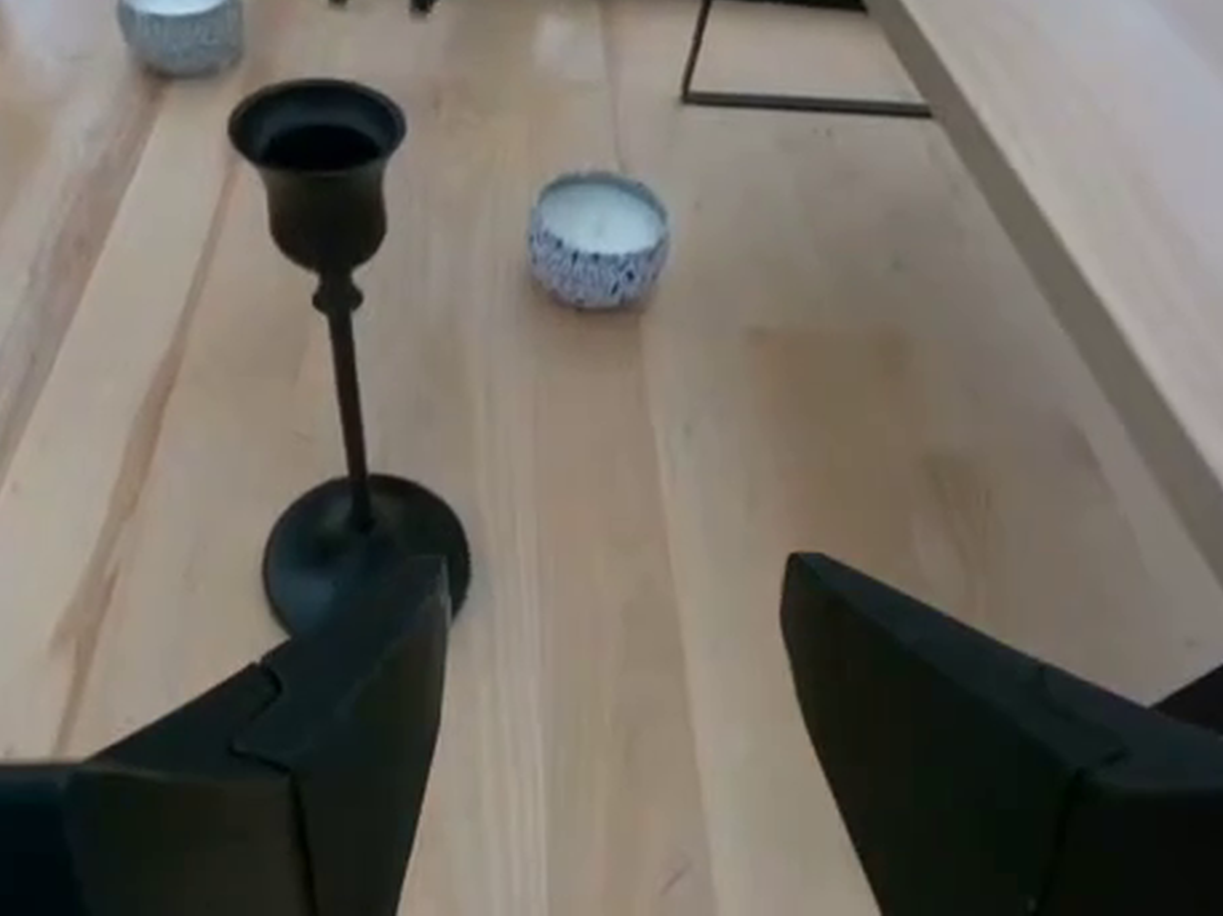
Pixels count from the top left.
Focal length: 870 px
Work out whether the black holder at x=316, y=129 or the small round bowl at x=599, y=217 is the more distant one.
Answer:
small round bowl
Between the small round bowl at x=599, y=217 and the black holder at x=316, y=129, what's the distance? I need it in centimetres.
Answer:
21.3
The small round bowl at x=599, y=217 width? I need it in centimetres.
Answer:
5.8
